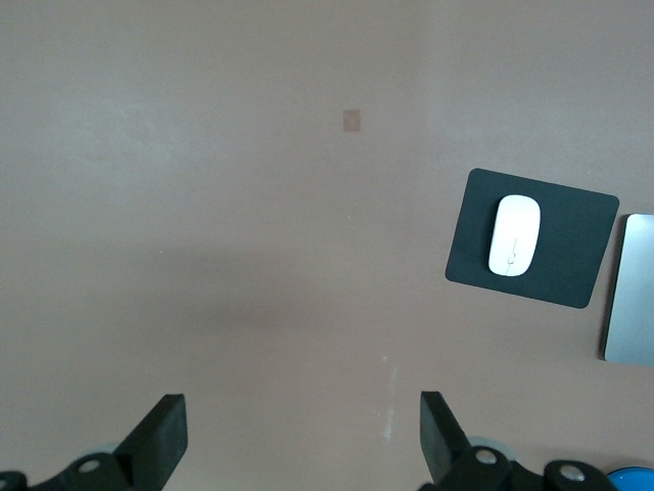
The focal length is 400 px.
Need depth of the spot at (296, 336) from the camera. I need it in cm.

about 60.4 centimetres

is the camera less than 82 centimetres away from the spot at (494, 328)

yep

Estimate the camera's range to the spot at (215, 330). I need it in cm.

about 61.4 centimetres

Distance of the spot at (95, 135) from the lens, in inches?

about 23.2 inches

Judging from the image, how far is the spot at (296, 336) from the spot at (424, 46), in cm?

about 45.0 centimetres

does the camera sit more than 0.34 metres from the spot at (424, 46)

yep

